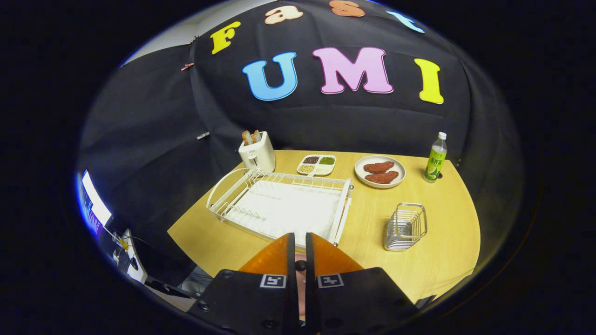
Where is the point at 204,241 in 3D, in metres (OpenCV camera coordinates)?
(-0.337, 0.269, 0.394)

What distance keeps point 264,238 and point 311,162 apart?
0.415 meters

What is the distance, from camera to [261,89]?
2.270 feet

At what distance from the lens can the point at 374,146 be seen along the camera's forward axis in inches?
28.47

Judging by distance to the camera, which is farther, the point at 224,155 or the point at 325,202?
the point at 224,155

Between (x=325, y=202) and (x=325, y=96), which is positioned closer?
(x=325, y=202)

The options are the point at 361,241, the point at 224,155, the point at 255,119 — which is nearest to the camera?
the point at 361,241

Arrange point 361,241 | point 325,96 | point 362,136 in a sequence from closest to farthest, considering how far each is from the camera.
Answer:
point 361,241 → point 325,96 → point 362,136

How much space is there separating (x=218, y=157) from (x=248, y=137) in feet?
1.829

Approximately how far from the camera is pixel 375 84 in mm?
528

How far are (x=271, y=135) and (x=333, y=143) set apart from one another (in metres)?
0.367

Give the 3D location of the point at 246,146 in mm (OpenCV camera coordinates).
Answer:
(-235, -128, 600)

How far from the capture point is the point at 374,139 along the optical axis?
27.50 inches

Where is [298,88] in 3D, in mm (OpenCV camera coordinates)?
(-20, -486, 647)

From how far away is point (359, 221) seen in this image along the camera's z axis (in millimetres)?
381

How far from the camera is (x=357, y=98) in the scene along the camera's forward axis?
1.975 ft

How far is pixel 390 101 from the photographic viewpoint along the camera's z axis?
1.816 ft

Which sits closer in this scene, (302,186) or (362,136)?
(302,186)

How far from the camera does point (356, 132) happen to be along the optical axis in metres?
0.710

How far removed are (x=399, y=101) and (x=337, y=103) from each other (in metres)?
0.308

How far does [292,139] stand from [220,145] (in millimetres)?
547

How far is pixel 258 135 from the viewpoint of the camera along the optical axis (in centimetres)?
67.4

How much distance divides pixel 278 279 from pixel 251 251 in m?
0.368
